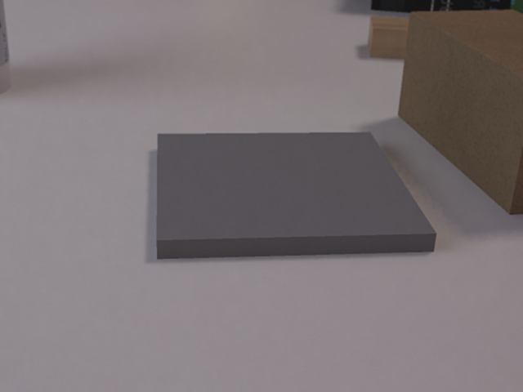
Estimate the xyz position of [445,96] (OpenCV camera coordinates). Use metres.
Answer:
(0.085, -0.046, 0.364)

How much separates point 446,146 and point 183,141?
4.79 inches

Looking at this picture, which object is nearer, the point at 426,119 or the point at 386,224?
the point at 386,224

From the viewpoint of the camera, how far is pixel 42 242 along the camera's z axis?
285 mm

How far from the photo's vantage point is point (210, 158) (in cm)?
33.9

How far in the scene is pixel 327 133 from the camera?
14.62 inches

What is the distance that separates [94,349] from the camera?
230 mm

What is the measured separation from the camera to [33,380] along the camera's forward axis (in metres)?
0.216

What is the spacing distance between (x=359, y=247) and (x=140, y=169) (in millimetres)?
111

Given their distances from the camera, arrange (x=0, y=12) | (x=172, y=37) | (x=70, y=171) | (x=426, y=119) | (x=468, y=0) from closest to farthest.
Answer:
(x=70, y=171) → (x=426, y=119) → (x=0, y=12) → (x=172, y=37) → (x=468, y=0)

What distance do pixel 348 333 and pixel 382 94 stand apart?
23.7 cm

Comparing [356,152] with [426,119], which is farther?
[426,119]

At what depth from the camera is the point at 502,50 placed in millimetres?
334

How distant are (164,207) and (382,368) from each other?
0.110m

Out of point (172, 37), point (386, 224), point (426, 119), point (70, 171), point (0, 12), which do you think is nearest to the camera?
point (386, 224)

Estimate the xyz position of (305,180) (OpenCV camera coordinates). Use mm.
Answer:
(18, -6, 322)

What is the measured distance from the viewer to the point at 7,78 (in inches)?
17.01

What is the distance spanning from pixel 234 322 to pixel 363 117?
0.200 metres

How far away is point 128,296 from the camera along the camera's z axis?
0.836 ft

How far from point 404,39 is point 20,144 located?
264 millimetres

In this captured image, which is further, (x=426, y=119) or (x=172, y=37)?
(x=172, y=37)

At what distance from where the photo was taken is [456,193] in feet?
1.097

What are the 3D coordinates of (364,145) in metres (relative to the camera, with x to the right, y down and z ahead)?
(0.047, -0.023, 0.359)
